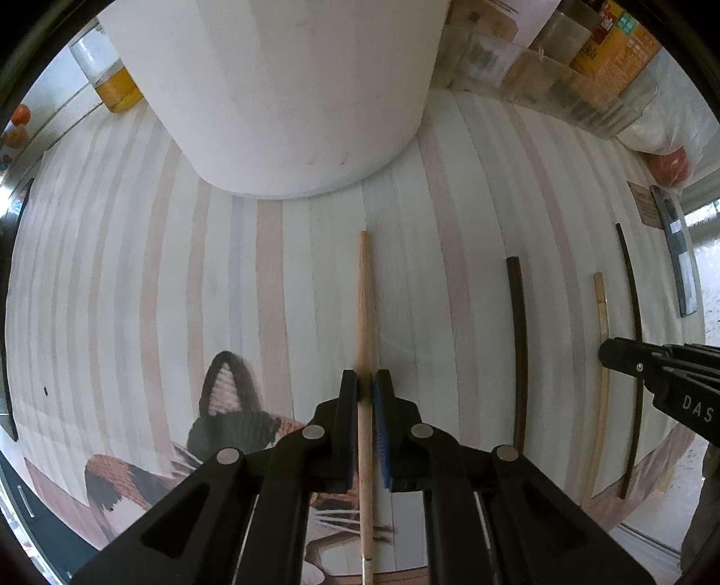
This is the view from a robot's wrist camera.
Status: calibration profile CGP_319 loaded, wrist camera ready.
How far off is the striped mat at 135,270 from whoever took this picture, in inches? 4.8
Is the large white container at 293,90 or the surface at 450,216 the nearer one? large white container at 293,90
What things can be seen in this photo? Chopsticks, a white container, a striped cloth with a cat picture, black grippers, a clear plastic tray and a glass jar
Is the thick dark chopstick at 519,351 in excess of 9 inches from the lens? no
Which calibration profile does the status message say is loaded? The loaded calibration profile is CGP_319.
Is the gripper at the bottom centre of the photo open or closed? It is nearly closed, with its jaws around a thin wooden stick.
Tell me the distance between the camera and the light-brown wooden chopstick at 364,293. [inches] 4.8
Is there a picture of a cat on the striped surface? Yes, a cat is printed on the striped surface.
